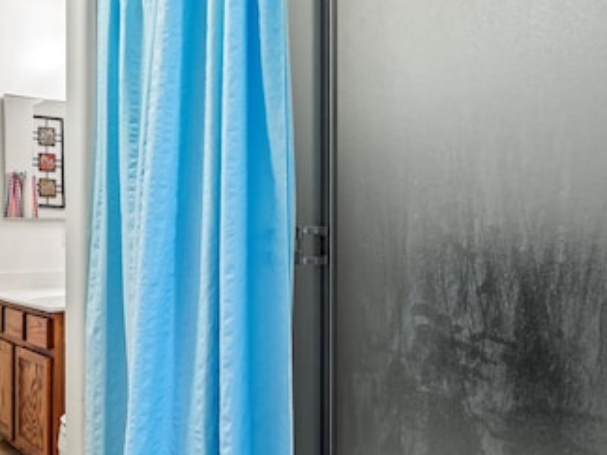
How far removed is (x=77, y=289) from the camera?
5.46 ft

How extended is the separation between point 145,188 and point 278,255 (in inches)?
12.3

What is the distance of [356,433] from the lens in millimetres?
1286

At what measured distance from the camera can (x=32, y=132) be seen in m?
3.50

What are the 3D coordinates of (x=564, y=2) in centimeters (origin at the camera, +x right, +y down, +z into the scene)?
(35, -31, 97)

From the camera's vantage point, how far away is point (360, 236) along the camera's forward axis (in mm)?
1274

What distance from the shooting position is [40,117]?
353cm

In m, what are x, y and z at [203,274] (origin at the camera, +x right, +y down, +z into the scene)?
(-0.18, 0.09, 1.22)

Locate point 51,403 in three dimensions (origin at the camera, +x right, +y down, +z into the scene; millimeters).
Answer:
(-1018, 712, 2637)

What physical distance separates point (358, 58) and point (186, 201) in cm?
43

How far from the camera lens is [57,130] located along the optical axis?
3.62 meters

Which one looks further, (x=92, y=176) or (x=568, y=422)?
(x=92, y=176)

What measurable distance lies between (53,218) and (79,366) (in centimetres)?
215

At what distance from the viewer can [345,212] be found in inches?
51.3

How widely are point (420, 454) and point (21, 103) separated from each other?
3.04m

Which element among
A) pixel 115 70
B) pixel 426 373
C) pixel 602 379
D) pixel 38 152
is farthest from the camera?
pixel 38 152

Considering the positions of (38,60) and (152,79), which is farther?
(38,60)

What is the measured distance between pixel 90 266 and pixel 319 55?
0.74 m

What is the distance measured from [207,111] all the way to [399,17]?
1.25 feet

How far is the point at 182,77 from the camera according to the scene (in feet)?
4.34

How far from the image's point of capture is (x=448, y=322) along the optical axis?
1.11 m

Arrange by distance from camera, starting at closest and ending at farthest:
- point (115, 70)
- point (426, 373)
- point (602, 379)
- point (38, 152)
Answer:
point (602, 379), point (426, 373), point (115, 70), point (38, 152)
